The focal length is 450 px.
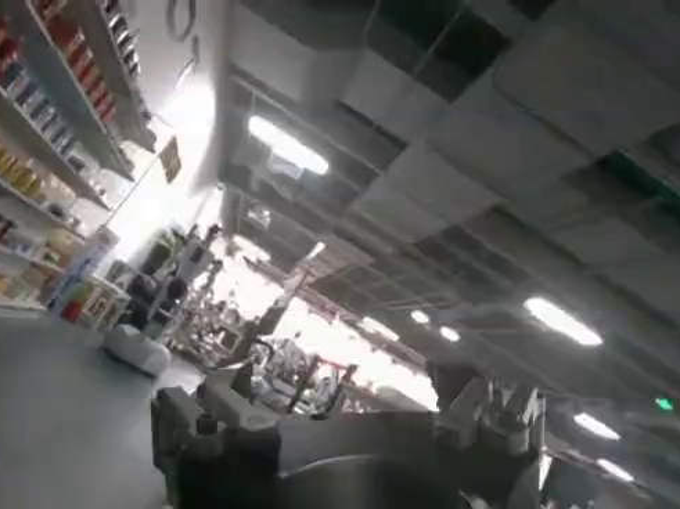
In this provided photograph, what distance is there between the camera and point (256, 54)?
4.63 metres

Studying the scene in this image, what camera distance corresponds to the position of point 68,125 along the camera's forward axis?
2828mm

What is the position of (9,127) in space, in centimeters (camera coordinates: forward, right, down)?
(224.8, -171.7, -65.6)

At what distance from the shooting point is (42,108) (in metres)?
2.46

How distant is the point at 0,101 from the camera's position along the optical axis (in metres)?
1.94

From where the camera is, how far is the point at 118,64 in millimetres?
2686

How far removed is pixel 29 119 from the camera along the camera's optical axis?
213.6 centimetres

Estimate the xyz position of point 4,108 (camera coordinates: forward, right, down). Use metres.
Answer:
(2.015, -1.559, -0.679)

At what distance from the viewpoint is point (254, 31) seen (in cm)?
431.6

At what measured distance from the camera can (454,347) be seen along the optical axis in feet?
28.32

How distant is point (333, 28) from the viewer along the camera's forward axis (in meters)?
4.05

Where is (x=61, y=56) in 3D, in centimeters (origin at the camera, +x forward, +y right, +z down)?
(212.3, -135.3, -96.4)
